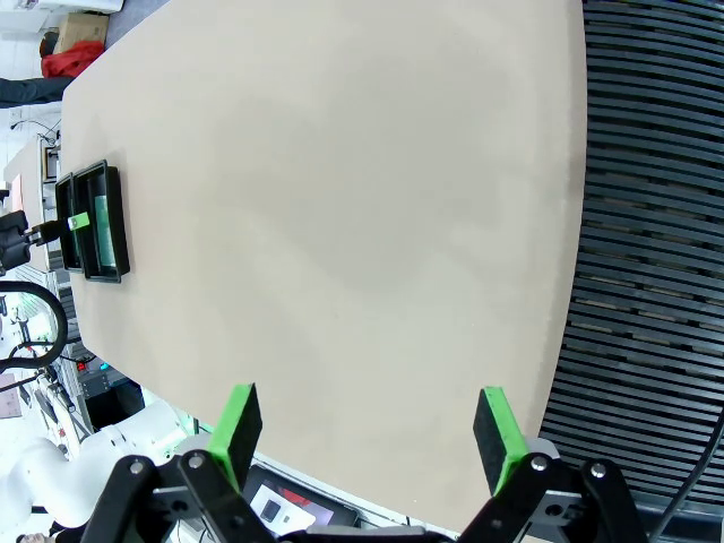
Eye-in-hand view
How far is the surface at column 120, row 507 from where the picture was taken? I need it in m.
0.072
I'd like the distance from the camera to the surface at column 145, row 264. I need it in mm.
527
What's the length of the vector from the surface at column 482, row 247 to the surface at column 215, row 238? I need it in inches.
11.5
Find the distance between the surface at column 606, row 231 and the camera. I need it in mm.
208
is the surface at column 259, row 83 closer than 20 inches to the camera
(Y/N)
Y
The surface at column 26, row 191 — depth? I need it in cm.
138.4
